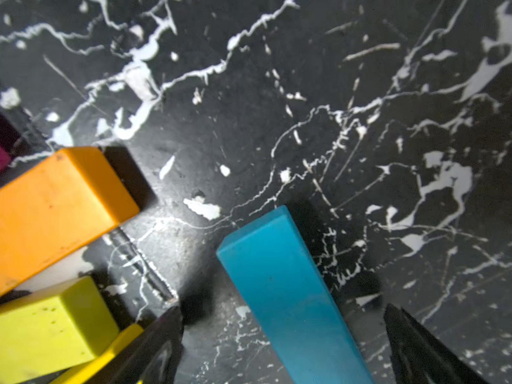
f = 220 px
Q1. Which one is less far from the gripper tips: the yellow block @ 43,328 or the teal block @ 286,293?
A1. the teal block

Q2. Does the orange block @ 53,213 sit on the left-hand side of the gripper in this picture?
A2. yes

